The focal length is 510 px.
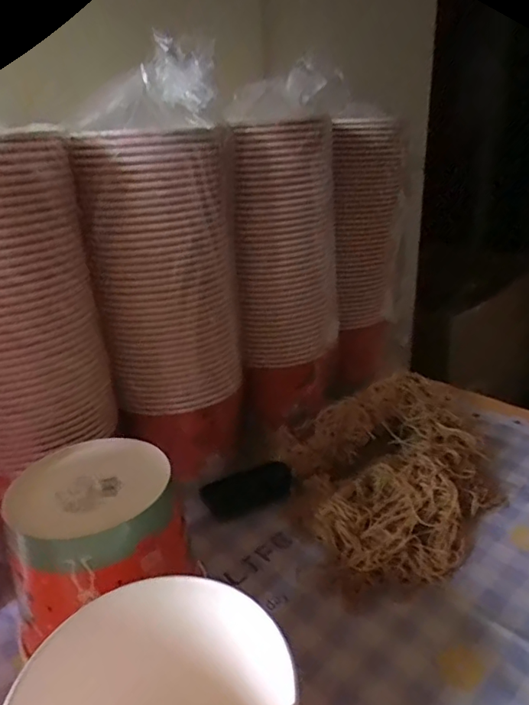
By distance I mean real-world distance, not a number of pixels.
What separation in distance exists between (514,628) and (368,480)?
0.203 metres

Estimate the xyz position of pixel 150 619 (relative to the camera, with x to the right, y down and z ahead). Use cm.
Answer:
(-8.0, 18.7, 35.9)

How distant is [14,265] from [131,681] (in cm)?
32.7

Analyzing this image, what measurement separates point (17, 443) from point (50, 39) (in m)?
1.097

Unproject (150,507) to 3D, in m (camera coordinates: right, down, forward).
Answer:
(-0.087, 0.118, 0.391)

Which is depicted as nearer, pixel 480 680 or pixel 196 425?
pixel 480 680

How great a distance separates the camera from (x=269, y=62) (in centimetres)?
72.9

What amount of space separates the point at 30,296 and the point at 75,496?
17.4 cm

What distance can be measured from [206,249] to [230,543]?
0.327 meters

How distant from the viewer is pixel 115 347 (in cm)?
55.6

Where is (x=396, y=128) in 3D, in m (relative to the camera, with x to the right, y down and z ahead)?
(0.183, -0.310, 0.711)

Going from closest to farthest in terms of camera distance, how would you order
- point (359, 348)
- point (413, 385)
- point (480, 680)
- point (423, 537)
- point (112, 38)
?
point (480, 680) → point (423, 537) → point (413, 385) → point (359, 348) → point (112, 38)

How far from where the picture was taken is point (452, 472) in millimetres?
587

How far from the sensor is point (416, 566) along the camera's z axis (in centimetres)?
51.0

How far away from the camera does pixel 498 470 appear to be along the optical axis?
2.163 feet

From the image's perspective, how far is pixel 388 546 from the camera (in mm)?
503

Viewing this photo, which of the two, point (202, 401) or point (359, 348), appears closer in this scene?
point (202, 401)

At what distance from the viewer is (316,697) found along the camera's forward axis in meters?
0.409

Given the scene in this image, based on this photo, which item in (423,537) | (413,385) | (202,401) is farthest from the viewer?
(413,385)

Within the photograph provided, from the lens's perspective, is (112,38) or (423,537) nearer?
(423,537)

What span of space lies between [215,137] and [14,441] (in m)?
0.354

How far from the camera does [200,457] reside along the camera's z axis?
623 mm

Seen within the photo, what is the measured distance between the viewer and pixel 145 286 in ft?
1.728
